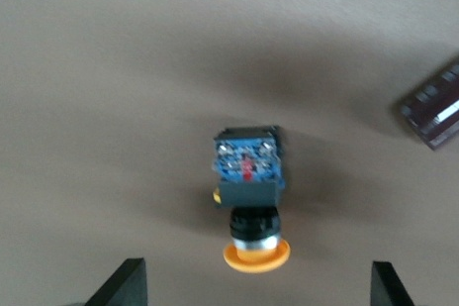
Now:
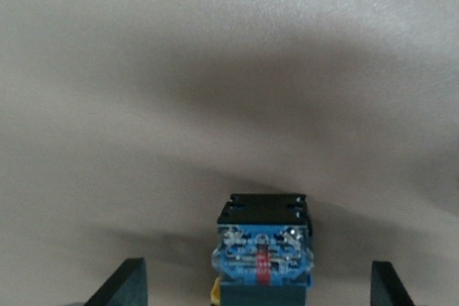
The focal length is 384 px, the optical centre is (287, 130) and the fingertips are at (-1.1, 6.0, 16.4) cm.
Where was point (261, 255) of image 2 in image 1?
[245, 161]
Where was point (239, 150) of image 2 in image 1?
[229, 96]
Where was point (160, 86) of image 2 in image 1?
[176, 64]
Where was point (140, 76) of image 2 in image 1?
[163, 57]
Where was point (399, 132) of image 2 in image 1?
[341, 78]
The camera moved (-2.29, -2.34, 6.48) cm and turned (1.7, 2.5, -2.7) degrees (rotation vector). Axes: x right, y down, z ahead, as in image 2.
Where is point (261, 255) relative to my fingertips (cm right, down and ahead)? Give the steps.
Same point in image 1: (245, 161)
Lens distortion: small
Corrected for the turn = (245, 161) rotated by (-1.7, -2.5, 2.7) degrees = (226, 170)
Disparity in y = 170 - 255 = -85 px
Pixels from centre = 170 - 130 = 40 px
Depth = (focal length * move down - pixels from centre * move ahead) / disparity = (384 * (-2.34) - 40 * 6.48) / (-85) = (-898.56 - 259.2) / (-85) = -1157.76 / (-85) = 13.6 cm
Right of the camera = (x - centre x) * depth / focal length = (261 - 287) * 13.6 / 384 = -0.9 cm
Down from the camera = (y - centre y) * depth / focal length = (255 - 130) * 13.6 / 384 = 4.4 cm
Offset = (right, down, depth) - fingertips = (-0.9, 4.4, 13.6) - (-1.1, 6.0, 16.4) = (0.2, -1.6, -2.8) cm
Between the fingers? no
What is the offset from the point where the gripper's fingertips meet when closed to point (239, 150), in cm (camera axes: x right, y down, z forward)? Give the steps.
Same point in image 1: (229, 96)
Lens distortion: small
Corrected for the turn = (229, 96) rotated by (-1.7, -2.5, 2.7) degrees = (213, 104)
Disparity in y = 104 - 150 = -46 px
Pixels from centre = 104 - 130 = -26 px
Depth = (focal length * move down - pixels from centre * move ahead) / disparity = (384 * (-2.34) - (-26) * 6.48) / (-46) = (-898.56 - (-168.48)) / (-46) = -730.08 / (-46) = 15.9 cm
Right of the camera = (x - centre x) * depth / focal length = (239 - 287) * 15.9 / 384 = -2.0 cm
Down from the camera = (y - centre y) * depth / focal length = (150 - 130) * 15.9 / 384 = 0.8 cm
Offset = (right, down, depth) - fingertips = (-2.0, 0.8, 15.9) - (-1.1, 6.0, 16.4) = (-0.9, -5.2, -0.5) cm
Between the fingers? no
